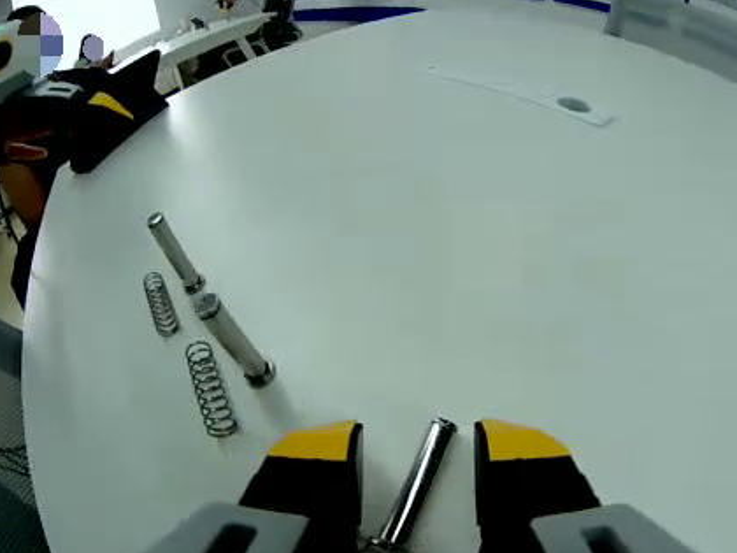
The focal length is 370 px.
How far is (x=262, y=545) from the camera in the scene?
0.05m

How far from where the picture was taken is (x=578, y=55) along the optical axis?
18.75 inches

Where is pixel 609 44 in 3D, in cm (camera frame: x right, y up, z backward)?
(50.0, 49.4, -54.9)

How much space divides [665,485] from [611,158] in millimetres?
262

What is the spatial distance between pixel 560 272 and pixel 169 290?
0.25 m

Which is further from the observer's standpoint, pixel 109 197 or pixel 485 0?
pixel 485 0

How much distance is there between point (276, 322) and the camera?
0.20 metres

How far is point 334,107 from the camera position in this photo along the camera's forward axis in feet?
1.29

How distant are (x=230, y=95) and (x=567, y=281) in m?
0.57

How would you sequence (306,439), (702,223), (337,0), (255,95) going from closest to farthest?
(306,439) < (702,223) < (255,95) < (337,0)

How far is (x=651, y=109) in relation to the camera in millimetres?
317

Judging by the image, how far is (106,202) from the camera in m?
0.36

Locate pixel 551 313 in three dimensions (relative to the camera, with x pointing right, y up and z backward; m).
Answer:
(0.092, -0.020, -0.171)

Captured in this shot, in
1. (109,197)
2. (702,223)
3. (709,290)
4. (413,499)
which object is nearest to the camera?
(413,499)

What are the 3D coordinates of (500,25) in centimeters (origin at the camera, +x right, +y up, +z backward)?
(29.0, 58.2, -67.3)

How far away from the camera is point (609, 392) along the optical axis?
13.6 cm

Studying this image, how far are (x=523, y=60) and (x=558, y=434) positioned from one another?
536 millimetres

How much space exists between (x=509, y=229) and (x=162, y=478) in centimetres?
24.4

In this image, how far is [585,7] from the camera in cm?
135.0

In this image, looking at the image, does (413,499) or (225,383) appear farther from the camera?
(225,383)

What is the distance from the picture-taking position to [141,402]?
17.4 centimetres

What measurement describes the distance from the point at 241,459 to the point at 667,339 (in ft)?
0.71

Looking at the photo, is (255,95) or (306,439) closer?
(306,439)
